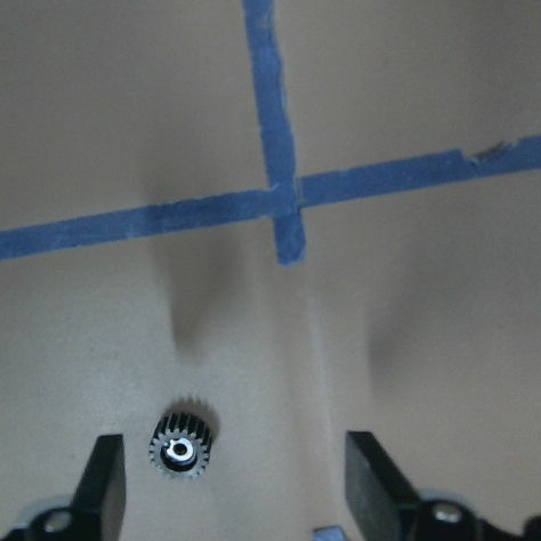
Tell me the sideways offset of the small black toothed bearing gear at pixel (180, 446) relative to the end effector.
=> 1.7 cm left
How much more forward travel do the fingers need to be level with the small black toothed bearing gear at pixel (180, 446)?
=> approximately 2.9 cm
